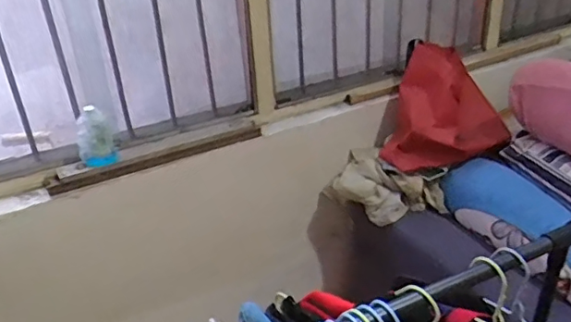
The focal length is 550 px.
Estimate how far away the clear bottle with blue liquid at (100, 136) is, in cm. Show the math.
Edges: (87, 105), (102, 166)
Actual span: about 14.9 cm
Span in the image = sqrt((102 - 87)^2 + (166 - 105)^2) = 63 px
Depth = focal length * actual span / span in the image = 550 * 14.9 / 63 = 130.1 cm
